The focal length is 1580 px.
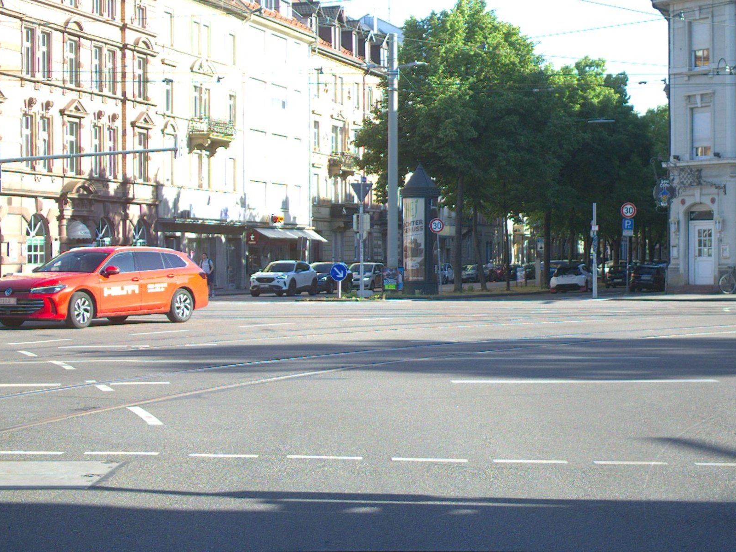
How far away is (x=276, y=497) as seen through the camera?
30.3ft

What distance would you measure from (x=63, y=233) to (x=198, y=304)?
38.1 metres

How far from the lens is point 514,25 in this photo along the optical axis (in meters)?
69.3

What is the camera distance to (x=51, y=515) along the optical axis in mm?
8505

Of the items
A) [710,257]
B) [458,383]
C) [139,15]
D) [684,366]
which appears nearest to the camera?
[458,383]

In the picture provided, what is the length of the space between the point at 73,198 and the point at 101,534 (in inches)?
2400

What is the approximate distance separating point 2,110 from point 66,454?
5351cm

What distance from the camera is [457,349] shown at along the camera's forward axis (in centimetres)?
2191

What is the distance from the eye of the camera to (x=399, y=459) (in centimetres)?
1093

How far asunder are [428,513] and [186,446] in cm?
303

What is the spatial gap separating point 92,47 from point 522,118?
1916 cm

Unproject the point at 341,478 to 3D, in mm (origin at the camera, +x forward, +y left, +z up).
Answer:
(9995, 169, -1272)

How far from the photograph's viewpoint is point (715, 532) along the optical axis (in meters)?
8.42

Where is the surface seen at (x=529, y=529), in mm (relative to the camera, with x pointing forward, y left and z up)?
(8367, -859, -1336)

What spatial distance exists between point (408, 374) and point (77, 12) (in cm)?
5348

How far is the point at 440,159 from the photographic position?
71.0 meters

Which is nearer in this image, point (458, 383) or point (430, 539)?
point (430, 539)

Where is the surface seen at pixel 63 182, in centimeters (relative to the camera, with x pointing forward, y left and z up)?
(6700, 1291, 392)

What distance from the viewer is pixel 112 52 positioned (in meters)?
71.7

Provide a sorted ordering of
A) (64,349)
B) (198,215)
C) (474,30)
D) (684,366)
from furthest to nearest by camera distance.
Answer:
(198,215) → (474,30) → (64,349) → (684,366)

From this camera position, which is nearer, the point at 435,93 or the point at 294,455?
the point at 294,455

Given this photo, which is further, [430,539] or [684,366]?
[684,366]

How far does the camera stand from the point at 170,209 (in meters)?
76.7
